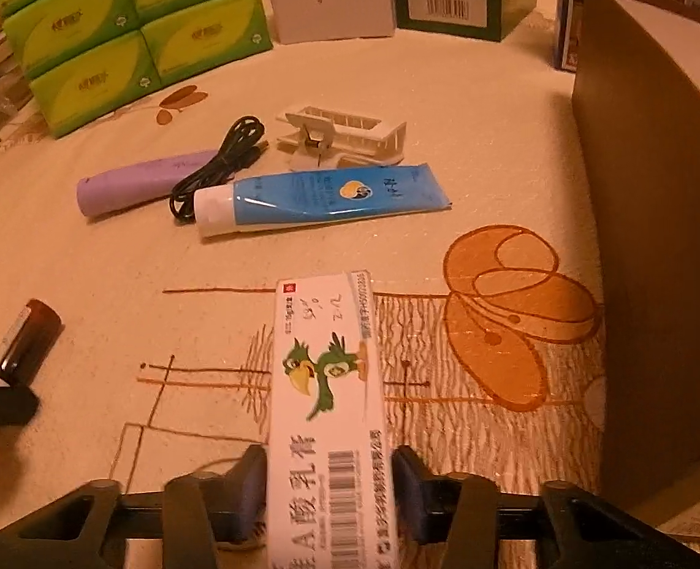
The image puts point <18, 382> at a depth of 19 centimeters.
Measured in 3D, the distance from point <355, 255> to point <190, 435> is 12 centimeters.
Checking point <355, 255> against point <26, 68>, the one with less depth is point <355, 255>.
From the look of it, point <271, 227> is 25 centimeters from the camera.
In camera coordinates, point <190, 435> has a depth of 17 centimeters.
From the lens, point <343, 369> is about 14 centimeters away.
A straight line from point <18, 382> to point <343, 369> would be 18 centimeters long.
